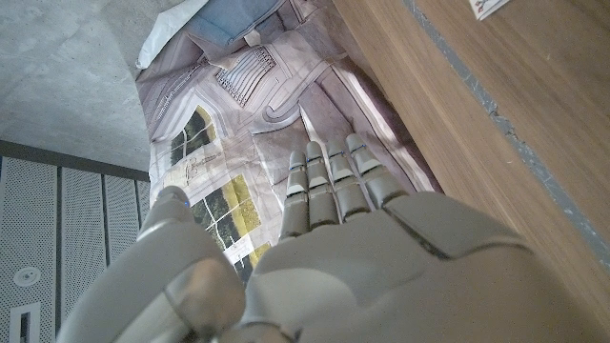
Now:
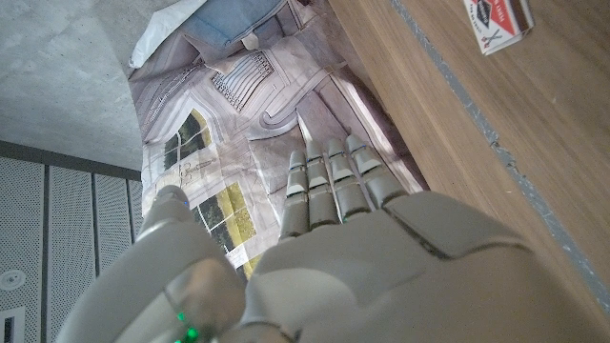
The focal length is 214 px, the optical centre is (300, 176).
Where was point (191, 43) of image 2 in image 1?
[194, 42]
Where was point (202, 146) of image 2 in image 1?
[207, 141]
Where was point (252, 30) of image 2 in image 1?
[254, 27]
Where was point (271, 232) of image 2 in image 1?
[276, 222]
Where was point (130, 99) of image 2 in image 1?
[137, 100]
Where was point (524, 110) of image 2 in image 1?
[520, 73]
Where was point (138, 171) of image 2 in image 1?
[145, 172]
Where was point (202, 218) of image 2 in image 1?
[208, 210]
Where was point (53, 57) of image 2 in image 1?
[65, 61]
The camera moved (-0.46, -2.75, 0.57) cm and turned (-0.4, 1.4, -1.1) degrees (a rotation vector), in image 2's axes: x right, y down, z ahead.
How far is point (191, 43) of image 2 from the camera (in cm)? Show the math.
Match in image 1: (194, 42)
Lens distortion: small, but non-square pixels can throw off triangulation
Estimated depth ≈ 81.9 cm
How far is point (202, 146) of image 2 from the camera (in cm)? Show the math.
Match in image 1: (207, 141)
Lens distortion: small
Without the rotation = (207, 141) rotated by (0.4, -1.4, 1.1) degrees = (201, 137)
Shift in y = 137 − 146 = -9 px, too small to triangulate
Estimated depth ≈ 70.1 cm
